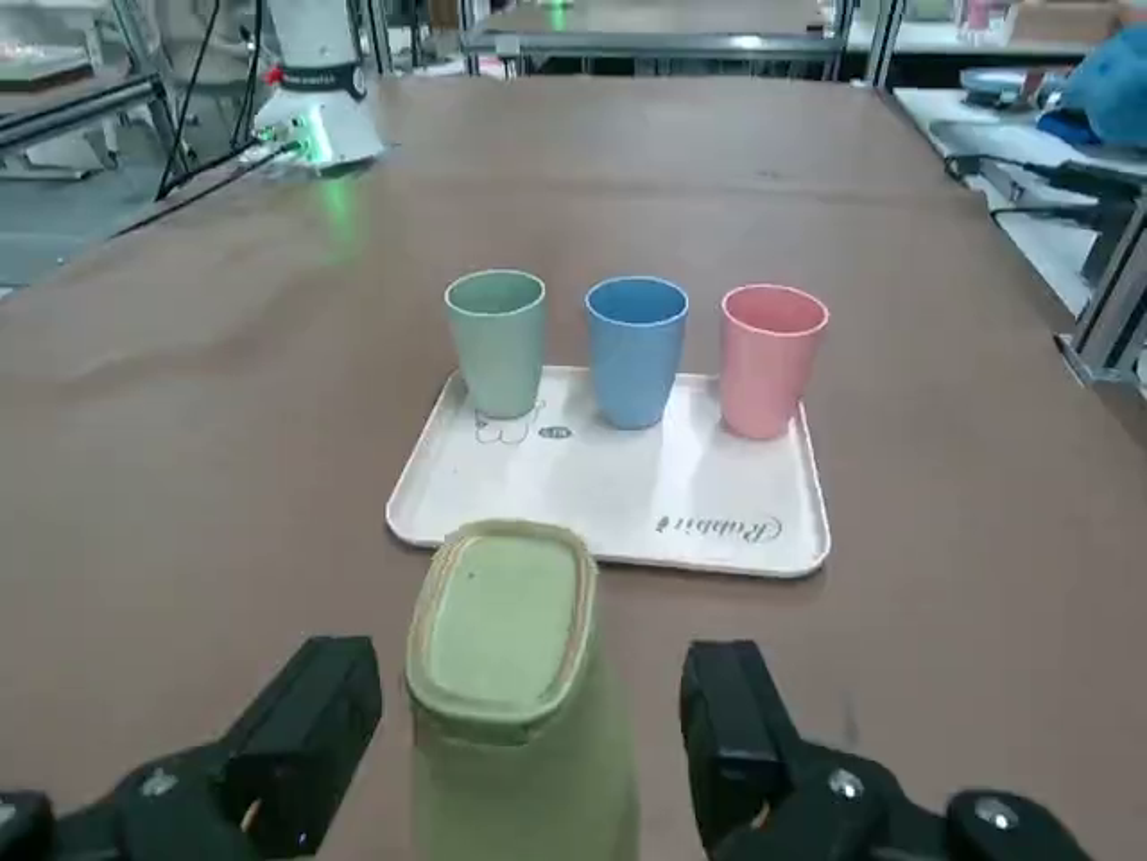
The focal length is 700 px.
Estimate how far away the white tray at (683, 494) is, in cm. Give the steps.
Physical size: about 30.9 cm
Edges: (415, 447), (818, 484)
Apparent size = sqrt((818 - 415)^2 + (484 - 447)^2) = 405 px
Depth = focal length * physical size / apparent size = 700 * 30.9 / 405 = 53.4 cm
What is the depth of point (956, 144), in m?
1.19
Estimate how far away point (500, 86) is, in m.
1.60
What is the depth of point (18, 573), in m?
0.46
